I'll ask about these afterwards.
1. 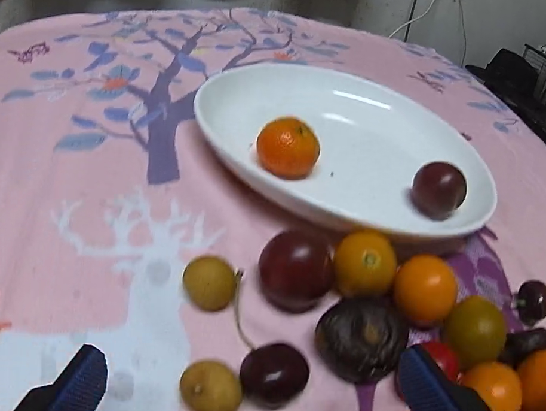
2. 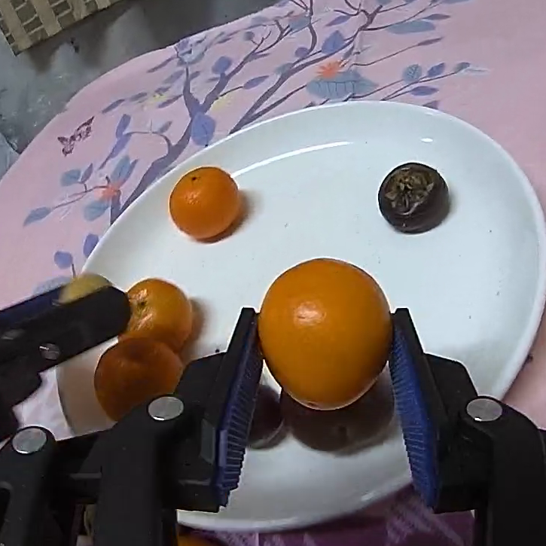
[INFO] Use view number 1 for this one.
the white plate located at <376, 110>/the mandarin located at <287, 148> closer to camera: the mandarin
